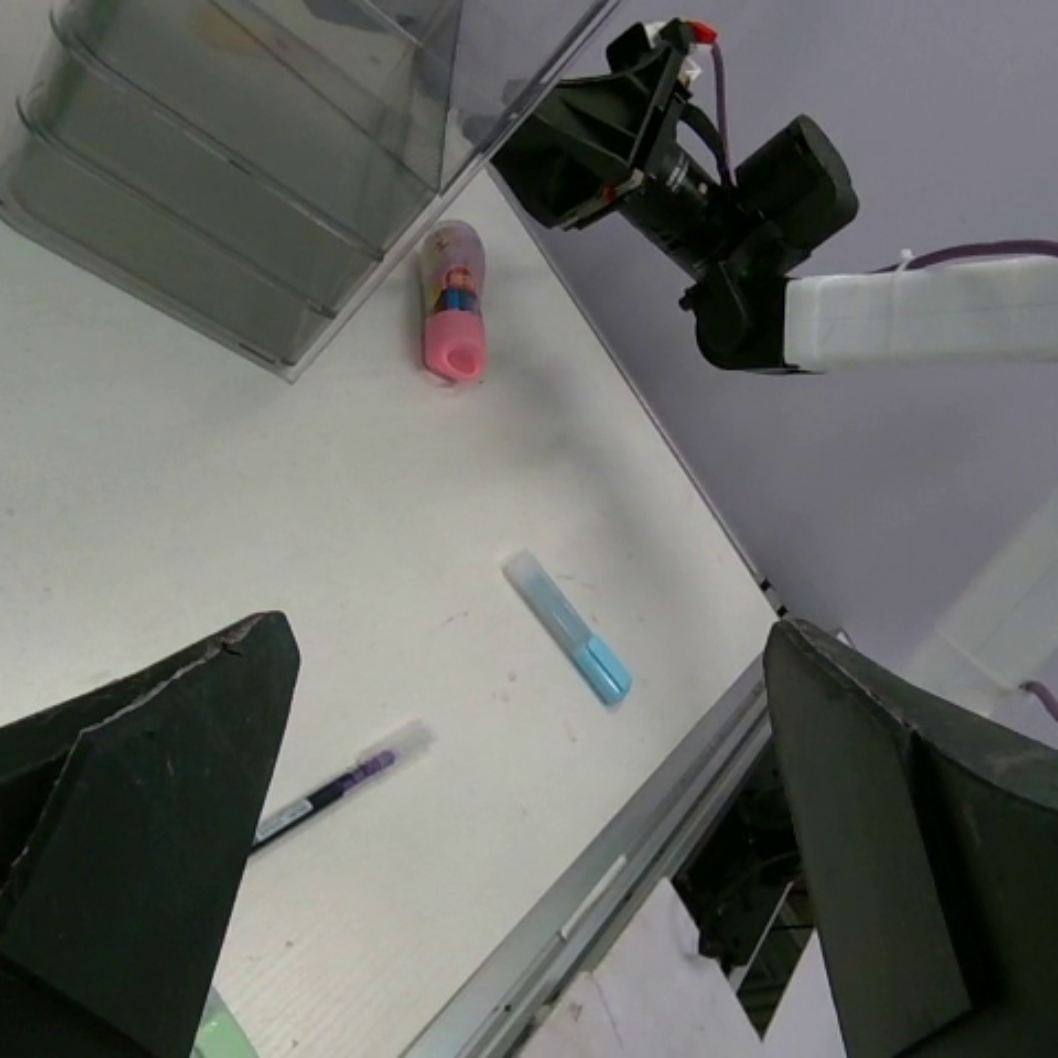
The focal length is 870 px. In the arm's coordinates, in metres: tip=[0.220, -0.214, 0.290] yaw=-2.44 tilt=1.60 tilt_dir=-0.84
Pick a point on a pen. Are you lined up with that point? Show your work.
Pen: at (413, 739)
Going straight down, the gripper lands at: (33, 962)
Offset right in the image ≈ 0.140 m
Offset up in the image ≈ 0.137 m
Image right, in the arm's axes = (cos(yaw), sin(yaw)) = (cos(-2.44), sin(-2.44)) = (-0.764, -0.645)
Image up, in the arm's axes = (-sin(yaw), cos(yaw)) = (0.645, -0.764)
Move = offset right × image right + offset up × image up = 0.140 × (-0.764, -0.645) + 0.137 × (0.645, -0.764) = (-0.019, -0.195) m
Target = tip + move = (0.220, -0.214) + (-0.019, -0.195) = (0.201, -0.409) m
Distance to move = √((-0.019)² + (-0.195)²) = 0.196 m
Lined up (within 0.02 m)? 0.196 ≥ 0.02, so no
